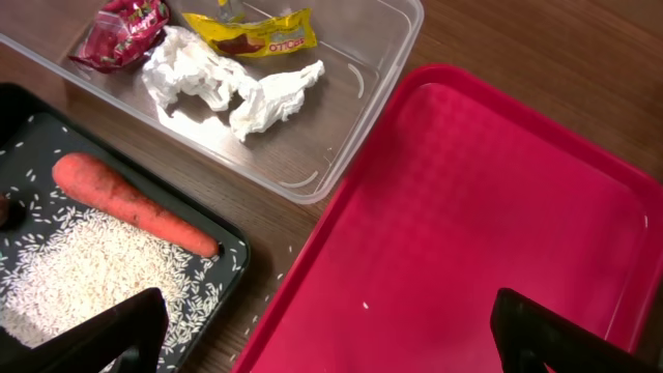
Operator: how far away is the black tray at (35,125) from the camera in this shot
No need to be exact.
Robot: about 32 cm
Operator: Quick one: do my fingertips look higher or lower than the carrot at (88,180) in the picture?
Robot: lower
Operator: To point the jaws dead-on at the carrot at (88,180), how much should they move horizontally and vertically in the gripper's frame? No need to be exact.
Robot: left 20 cm, down 4 cm
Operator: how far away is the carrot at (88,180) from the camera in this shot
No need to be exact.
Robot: about 28 cm
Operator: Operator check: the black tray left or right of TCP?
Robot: left
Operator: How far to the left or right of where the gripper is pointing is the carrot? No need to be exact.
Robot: left 20 cm
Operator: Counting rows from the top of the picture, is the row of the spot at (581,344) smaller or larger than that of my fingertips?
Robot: larger
